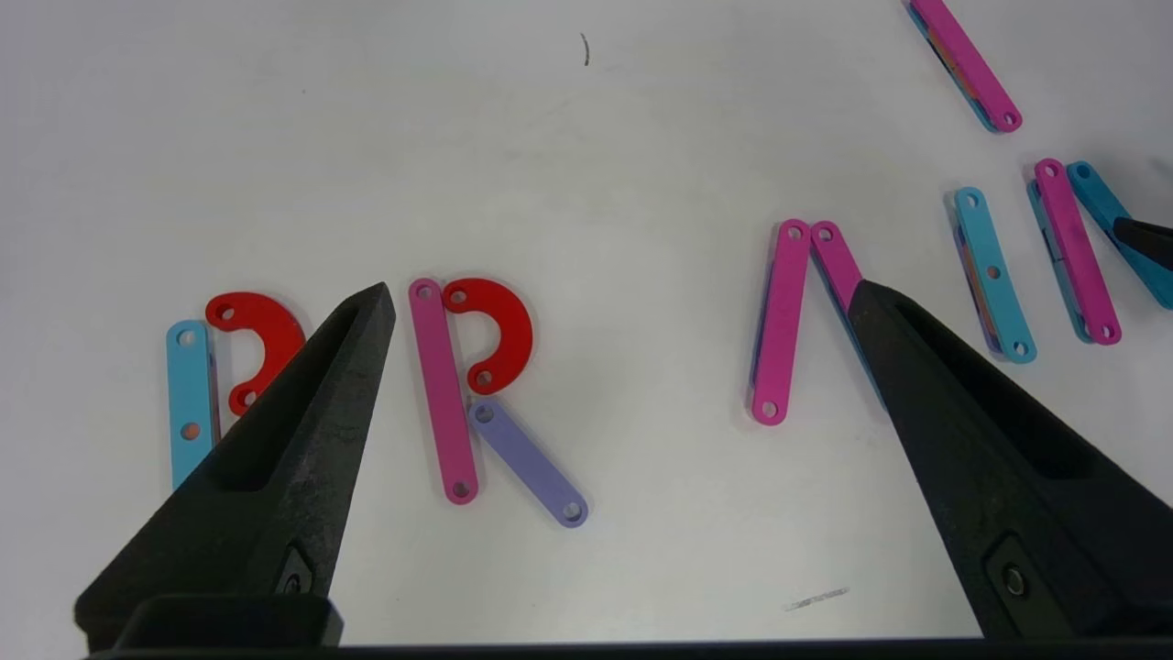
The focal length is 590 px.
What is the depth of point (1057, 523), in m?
0.07
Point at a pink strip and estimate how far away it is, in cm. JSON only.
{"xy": [437, 363], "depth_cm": 33.5}
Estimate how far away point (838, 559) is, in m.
0.33
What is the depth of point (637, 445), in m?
0.34
